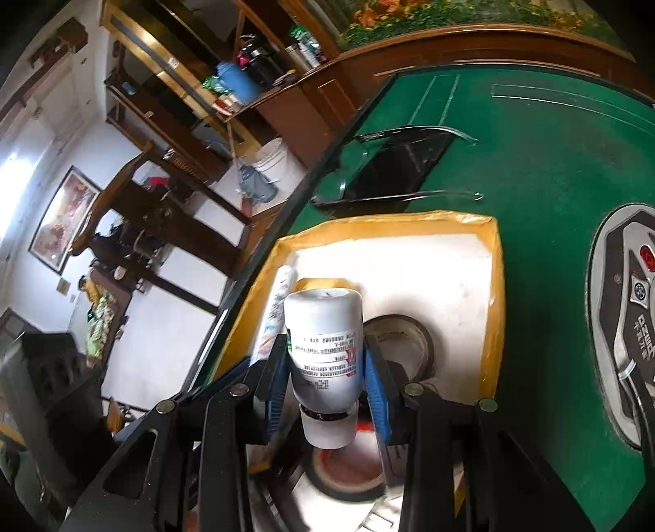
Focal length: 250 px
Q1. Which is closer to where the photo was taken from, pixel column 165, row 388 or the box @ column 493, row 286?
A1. The box @ column 493, row 286

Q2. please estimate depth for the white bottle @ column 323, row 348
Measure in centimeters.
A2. About 9.5 cm

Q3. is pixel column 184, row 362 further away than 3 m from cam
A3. No

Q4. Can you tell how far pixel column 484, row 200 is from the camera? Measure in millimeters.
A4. About 169 mm

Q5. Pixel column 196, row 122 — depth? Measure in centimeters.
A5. About 303.0 cm

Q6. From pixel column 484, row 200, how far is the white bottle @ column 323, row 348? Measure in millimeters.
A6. About 174 mm

